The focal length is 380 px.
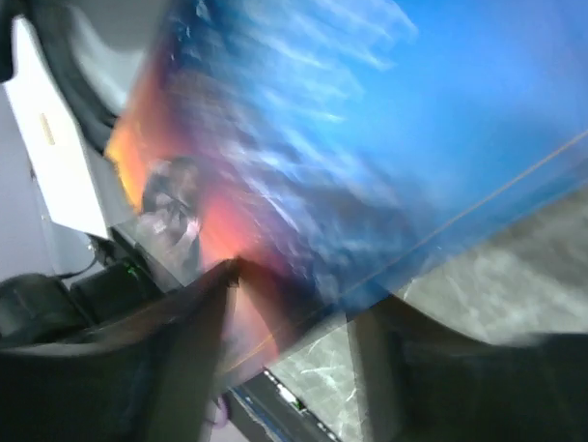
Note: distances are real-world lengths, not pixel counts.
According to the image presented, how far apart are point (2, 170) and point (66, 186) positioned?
25.5 cm

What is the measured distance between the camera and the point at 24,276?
353 mm

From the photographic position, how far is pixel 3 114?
0.506 meters

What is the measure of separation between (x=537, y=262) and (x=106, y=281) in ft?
1.251

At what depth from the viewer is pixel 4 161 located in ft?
1.760

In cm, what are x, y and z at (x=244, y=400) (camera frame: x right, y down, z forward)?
(-4.8, 17.5, 37.0)

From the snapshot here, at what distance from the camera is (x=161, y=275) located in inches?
15.73

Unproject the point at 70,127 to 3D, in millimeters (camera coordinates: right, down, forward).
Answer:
(-189, -79, 322)

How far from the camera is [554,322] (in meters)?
0.161

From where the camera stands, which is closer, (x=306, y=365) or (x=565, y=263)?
(x=565, y=263)

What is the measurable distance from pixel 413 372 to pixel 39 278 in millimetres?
401

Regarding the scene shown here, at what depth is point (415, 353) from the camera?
61 mm

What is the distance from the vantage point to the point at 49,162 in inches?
15.12

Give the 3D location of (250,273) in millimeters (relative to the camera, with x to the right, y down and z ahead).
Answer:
(-17, 20, 146)

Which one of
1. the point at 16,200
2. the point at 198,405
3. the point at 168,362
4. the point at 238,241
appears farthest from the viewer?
the point at 16,200

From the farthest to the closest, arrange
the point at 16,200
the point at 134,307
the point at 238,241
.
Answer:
1. the point at 16,200
2. the point at 134,307
3. the point at 238,241

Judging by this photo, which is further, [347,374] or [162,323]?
[347,374]

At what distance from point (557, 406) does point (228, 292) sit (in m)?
0.113

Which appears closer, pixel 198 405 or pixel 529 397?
pixel 529 397

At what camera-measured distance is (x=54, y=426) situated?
0.048 m

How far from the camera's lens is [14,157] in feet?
1.786

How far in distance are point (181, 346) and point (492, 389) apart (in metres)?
0.065

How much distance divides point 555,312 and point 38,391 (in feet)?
0.604
